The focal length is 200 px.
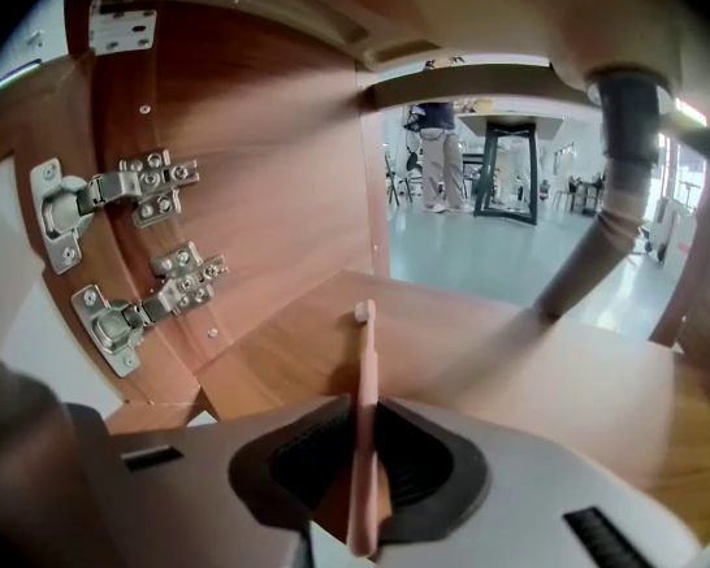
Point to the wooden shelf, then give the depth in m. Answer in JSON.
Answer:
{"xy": [532, 369], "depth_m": 0.103}

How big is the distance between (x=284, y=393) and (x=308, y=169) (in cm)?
22.3

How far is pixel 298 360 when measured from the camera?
149 mm

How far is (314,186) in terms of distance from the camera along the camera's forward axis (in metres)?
0.218

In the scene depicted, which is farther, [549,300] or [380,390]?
[549,300]

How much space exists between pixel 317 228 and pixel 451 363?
20.6 cm

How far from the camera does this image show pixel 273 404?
11.6 cm

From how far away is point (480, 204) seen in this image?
1324 millimetres

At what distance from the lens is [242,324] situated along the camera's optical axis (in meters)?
0.179

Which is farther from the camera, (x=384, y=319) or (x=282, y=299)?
(x=282, y=299)

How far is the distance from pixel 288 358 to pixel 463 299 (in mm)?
179

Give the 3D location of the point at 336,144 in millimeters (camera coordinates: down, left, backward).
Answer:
(-181, 26, -228)

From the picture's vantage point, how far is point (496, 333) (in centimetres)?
14.1

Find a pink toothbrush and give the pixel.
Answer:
(366, 408)

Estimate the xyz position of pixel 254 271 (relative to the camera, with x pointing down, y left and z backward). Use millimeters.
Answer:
(-13, 98, -180)

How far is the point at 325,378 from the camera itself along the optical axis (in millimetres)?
131

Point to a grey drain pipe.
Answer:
(606, 228)

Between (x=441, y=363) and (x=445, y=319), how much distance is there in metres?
0.052

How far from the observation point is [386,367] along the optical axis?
13.2cm

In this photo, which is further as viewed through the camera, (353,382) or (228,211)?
(228,211)
